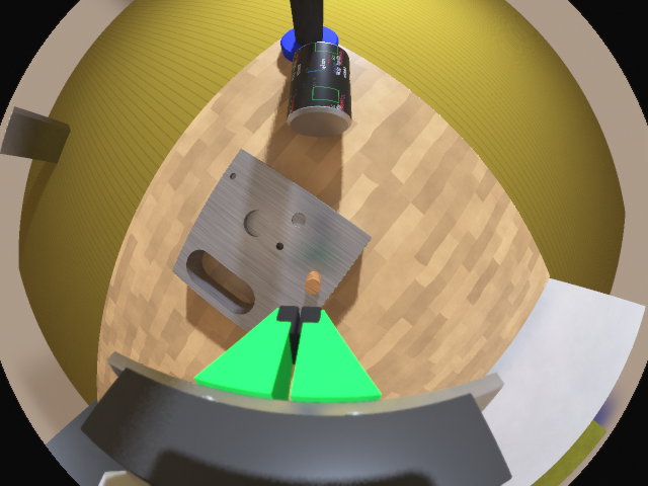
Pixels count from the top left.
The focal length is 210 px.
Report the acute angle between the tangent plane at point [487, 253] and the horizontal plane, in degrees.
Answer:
0
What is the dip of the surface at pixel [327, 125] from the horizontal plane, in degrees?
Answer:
90
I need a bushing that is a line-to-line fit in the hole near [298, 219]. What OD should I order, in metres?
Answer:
0.015
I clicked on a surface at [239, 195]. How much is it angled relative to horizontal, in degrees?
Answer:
0
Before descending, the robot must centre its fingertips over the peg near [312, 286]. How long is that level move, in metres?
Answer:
0.015
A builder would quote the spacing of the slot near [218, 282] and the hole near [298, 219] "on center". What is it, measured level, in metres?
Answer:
0.121
